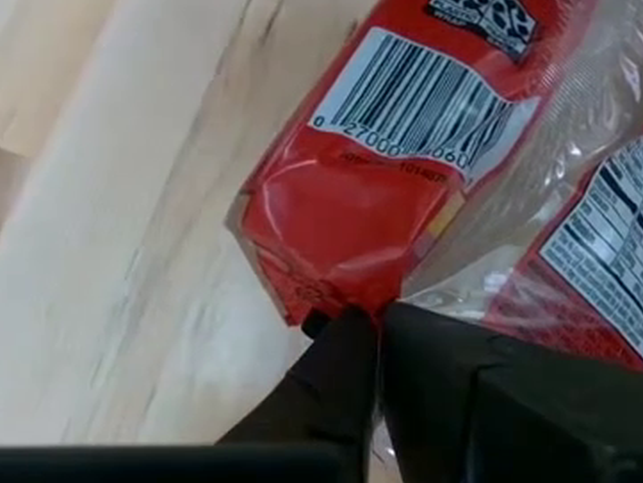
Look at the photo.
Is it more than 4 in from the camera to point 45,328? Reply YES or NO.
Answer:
YES
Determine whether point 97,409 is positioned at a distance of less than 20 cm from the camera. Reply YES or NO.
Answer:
YES
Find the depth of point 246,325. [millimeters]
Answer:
170
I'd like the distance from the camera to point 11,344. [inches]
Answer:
6.8
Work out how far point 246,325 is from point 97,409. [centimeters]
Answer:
4.9
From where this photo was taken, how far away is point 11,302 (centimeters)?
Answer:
17.6
